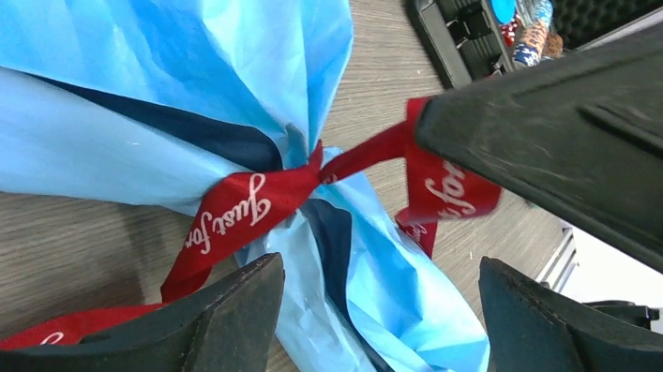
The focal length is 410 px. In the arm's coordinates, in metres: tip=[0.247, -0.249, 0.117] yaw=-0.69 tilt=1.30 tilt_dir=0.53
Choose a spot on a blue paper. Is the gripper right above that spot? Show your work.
Blue paper: at (231, 55)
Spot straight below the gripper: (378, 265)
Error right in the image ≈ -0.057 m
Error up in the image ≈ 0.066 m
Image right, in the arm's axes = (cos(yaw), sin(yaw)) = (cos(-0.69), sin(-0.69)) = (0.771, -0.637)
Image up, in the arm's axes = (-sin(yaw), cos(yaw)) = (0.637, 0.771)
Move = error right × image right + error up × image up = -0.057 × (0.771, -0.637) + 0.066 × (0.637, 0.771) = (-0.002, 0.087) m
Target = tip + move = (0.247, -0.249) + (-0.002, 0.087) = (0.245, -0.162) m
Length of the move = √((-0.002)² + 0.087²) = 0.087 m
Lined up (within 0.02 m)? 0.087 ≥ 0.02, so no
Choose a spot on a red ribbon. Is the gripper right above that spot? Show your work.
Red ribbon: at (253, 200)
Spot straight below the gripper: (378, 265)
Error right in the image ≈ -0.038 m
Error up in the image ≈ 0.021 m
Image right, in the arm's axes = (cos(yaw), sin(yaw)) = (cos(-0.69), sin(-0.69)) = (0.771, -0.637)
Image up, in the arm's axes = (-sin(yaw), cos(yaw)) = (0.637, 0.771)
Move = error right × image right + error up × image up = -0.038 × (0.771, -0.637) + 0.021 × (0.637, 0.771) = (-0.016, 0.040) m
Target = tip + move = (0.247, -0.249) + (-0.016, 0.040) = (0.231, -0.209) m
Length of the move = √((-0.016)² + 0.040²) = 0.043 m
Lined up (within 0.02 m)? 0.043 ≥ 0.02, so no
